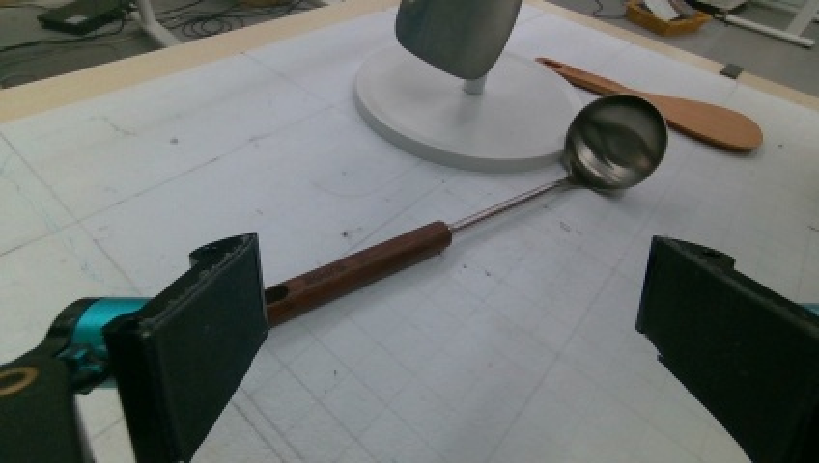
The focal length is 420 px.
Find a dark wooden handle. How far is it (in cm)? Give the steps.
Pixel: (348, 274)
Edges: (350, 256), (362, 284)
Size in pixels = sqrt((362 - 350)^2 + (284 - 256)^2) = 30 px
Real size: about 1.7 cm
Distance = focal length * real size / size in pixels = 420 * 1.7 / 30 = 23.8 cm
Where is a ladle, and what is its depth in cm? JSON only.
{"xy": [619, 132], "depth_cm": 29.8}
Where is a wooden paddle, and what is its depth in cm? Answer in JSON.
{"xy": [706, 120], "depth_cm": 39.2}
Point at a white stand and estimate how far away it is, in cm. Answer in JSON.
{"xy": [485, 124], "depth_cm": 34.0}
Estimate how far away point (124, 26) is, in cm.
169.6
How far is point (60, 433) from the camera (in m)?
0.049
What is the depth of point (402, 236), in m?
0.241
